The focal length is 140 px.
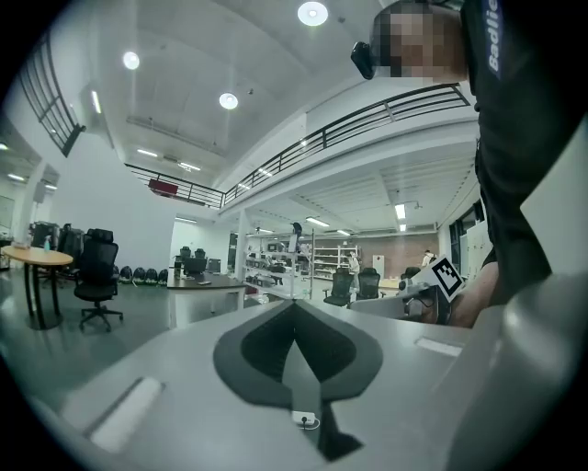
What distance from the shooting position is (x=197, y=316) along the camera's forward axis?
5.758 ft

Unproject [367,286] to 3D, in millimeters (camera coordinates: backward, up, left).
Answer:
(-2876, -1260, -1724)

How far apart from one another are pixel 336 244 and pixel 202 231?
6.51 m

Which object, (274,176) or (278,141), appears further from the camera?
(278,141)

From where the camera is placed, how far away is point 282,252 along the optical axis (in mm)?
2620

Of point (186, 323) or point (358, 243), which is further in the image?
point (358, 243)

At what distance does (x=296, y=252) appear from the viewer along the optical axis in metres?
2.36

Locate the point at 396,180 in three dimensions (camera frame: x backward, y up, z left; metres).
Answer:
(-2.225, 1.001, -2.004)

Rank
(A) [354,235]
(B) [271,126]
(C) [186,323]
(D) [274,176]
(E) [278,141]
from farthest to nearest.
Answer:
(A) [354,235]
(E) [278,141]
(B) [271,126]
(D) [274,176]
(C) [186,323]

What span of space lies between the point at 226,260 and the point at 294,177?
6.07 m

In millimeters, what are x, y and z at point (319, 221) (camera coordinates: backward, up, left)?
(-4530, 372, -876)

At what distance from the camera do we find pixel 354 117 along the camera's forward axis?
204.1cm

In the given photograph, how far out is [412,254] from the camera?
4.83 metres

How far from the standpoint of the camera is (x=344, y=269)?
323.2cm

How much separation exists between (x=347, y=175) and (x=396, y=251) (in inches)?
209.78

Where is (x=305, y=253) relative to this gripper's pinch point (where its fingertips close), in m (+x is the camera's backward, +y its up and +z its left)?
(-2.569, -0.358, -0.239)

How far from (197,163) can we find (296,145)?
6.86 meters

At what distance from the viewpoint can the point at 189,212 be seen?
4698mm

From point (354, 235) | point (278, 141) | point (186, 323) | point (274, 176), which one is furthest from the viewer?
point (354, 235)

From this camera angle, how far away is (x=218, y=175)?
729.9 cm

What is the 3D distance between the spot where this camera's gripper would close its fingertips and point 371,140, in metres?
2.12

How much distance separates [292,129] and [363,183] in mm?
3560

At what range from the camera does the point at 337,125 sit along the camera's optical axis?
2305 mm

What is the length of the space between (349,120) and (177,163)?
8699 millimetres

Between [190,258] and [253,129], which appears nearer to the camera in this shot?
[190,258]

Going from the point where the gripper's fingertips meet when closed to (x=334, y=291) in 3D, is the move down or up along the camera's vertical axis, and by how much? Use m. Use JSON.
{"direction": "down", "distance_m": 1.407}

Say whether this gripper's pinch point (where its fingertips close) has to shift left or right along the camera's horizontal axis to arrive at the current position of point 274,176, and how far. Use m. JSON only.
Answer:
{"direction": "left", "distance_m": 0.411}
